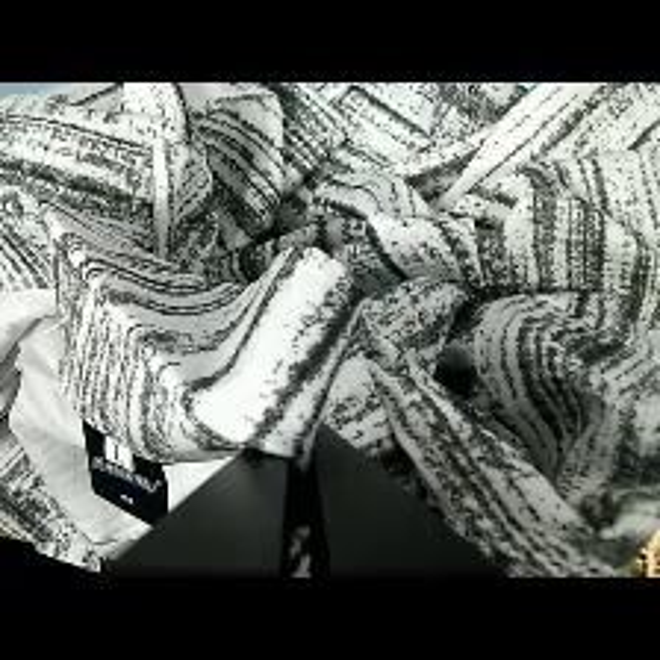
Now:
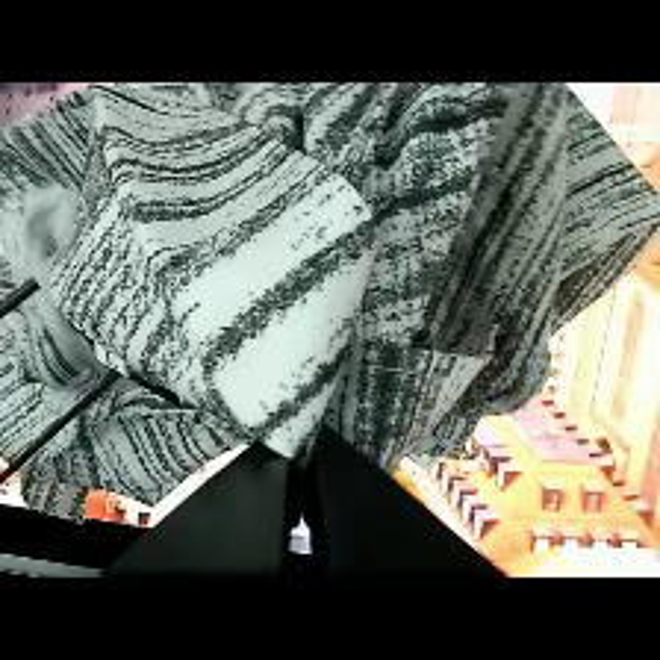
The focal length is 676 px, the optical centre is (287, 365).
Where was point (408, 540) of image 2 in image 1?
on the gripper
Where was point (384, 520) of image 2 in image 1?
on the gripper
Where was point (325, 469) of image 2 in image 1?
on the gripper
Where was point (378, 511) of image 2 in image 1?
on the gripper
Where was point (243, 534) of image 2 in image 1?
on the gripper
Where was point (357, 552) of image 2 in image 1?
on the gripper
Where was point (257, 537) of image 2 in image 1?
on the gripper
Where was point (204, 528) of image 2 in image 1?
on the gripper
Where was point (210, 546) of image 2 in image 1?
on the gripper
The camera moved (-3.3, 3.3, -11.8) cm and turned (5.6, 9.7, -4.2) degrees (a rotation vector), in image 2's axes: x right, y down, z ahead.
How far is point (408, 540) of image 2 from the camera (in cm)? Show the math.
Same point in image 1: it moves with the camera, so can't triangulate
Depth by eye ≈ 10.0 cm
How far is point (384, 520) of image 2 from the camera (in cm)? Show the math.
Same point in image 1: it moves with the camera, so can't triangulate
Depth by eye ≈ 10.6 cm
